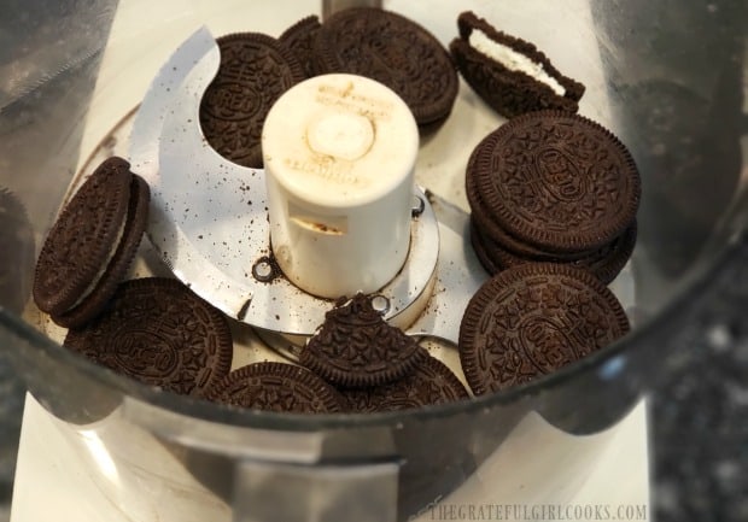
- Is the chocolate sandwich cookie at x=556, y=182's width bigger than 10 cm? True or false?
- False
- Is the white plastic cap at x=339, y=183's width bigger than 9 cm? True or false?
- False
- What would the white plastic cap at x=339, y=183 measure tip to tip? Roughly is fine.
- 6 cm
